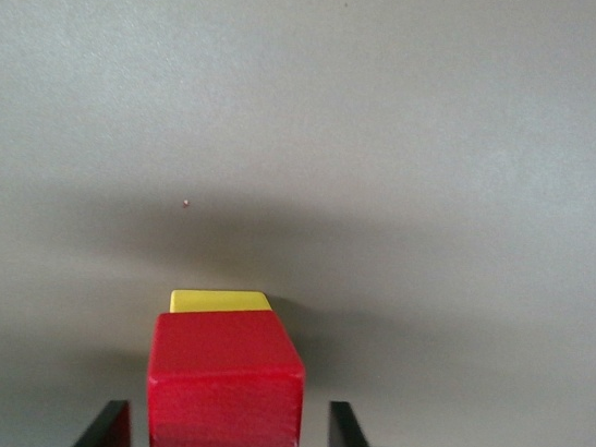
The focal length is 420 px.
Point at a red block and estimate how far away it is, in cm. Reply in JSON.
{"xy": [224, 369], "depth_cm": 14.3}
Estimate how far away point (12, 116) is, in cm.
18.7
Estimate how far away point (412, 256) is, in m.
0.241
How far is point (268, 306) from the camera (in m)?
0.216
